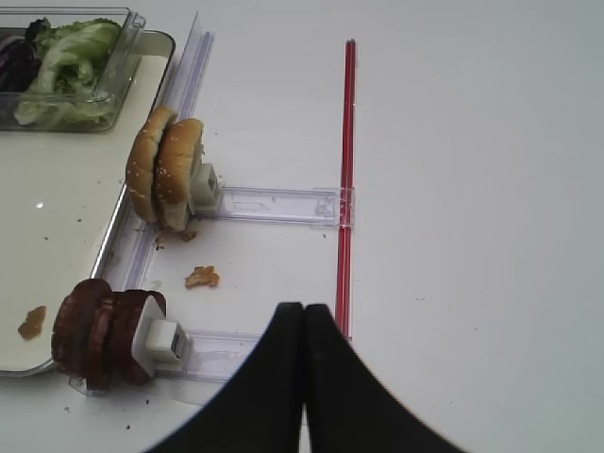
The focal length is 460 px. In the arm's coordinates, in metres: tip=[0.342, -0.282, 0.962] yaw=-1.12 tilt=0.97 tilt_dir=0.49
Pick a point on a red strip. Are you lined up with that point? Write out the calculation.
Red strip: at (345, 180)
Going straight down, the gripper lands at: (316, 433)
Offset right in the picture ≈ 0.027 m
Offset up in the picture ≈ 0.201 m
Picture right, in the arm's axes = (cos(yaw), sin(yaw)) = (cos(-1.12), sin(-1.12)) = (0.436, -0.900)
Picture up, in the arm's axes = (-sin(yaw), cos(yaw)) = (0.900, 0.436)
Move = offset right * picture right + offset up * picture up = 0.027 * (0.436, -0.900) + 0.201 * (0.900, 0.436) = (0.193, 0.063) m
Goal = tip + move = (0.342, -0.282) + (0.193, 0.063) = (0.535, -0.219) m
Length of the move = sqrt(0.193^2 + 0.063^2) = 0.203 m
Lined up (within 0.02 m)? 0.203 >= 0.02, so no
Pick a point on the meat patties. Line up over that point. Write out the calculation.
Meat patties: at (101, 331)
Going straight down, the gripper lands at: (316, 433)
Offset right in the picture ≈ -0.121 m
Offset up in the picture ≈ 0.043 m
Picture right, in the arm's axes = (cos(yaw), sin(yaw)) = (cos(-1.12), sin(-1.12)) = (0.436, -0.900)
Picture up, in the arm's axes = (-sin(yaw), cos(yaw)) = (0.900, 0.436)
Move = offset right * picture right + offset up * picture up = -0.121 * (0.436, -0.900) + 0.043 * (0.900, 0.436) = (-0.014, 0.128) m
Goal = tip + move = (0.342, -0.282) + (-0.014, 0.128) = (0.328, -0.154) m
Length of the move = sqrt((-0.014)^2 + 0.128^2) = 0.129 m
Lined up before the move (within 0.02 m)? 0.129 >= 0.02, so no
